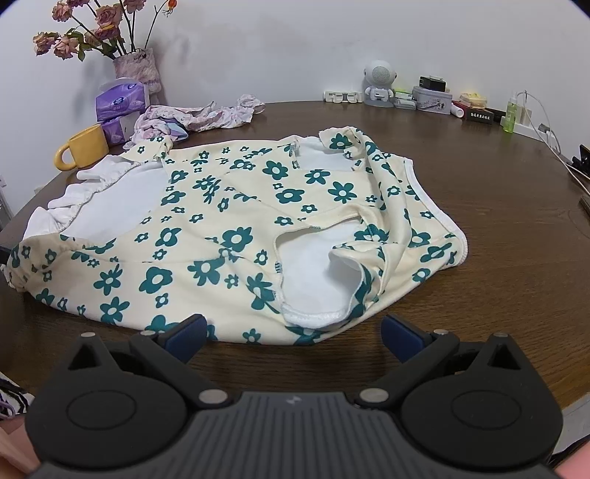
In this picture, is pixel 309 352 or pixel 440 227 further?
pixel 440 227

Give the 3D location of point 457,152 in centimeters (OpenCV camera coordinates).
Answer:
(27.7, -16.6, 39.2)

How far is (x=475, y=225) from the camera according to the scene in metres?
0.24

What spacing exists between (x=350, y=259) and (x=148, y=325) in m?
0.14

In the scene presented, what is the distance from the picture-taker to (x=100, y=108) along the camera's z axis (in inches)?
19.00

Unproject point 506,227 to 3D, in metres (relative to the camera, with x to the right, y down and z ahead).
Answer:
(0.230, -0.023, 0.234)

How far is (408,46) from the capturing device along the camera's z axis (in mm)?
569

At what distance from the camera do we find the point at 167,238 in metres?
0.23

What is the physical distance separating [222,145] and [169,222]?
18.5 cm

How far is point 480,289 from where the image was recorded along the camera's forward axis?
0.586 ft

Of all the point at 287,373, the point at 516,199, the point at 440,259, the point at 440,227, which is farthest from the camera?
the point at 516,199

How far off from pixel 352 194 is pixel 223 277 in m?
0.16

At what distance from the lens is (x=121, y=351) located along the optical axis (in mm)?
74

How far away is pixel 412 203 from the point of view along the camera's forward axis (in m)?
0.26

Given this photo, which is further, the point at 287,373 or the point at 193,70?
the point at 193,70

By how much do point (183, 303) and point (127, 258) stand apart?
9.3 centimetres

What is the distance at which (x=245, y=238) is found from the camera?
0.762 ft

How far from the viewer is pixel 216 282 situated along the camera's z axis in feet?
0.64

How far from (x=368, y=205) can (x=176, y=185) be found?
23.6 centimetres

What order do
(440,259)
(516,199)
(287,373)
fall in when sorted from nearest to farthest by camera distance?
(287,373)
(440,259)
(516,199)

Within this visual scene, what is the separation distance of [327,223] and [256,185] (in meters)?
0.10

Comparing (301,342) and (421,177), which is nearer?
(301,342)

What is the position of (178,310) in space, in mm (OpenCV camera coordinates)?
(-79, 41, 170)
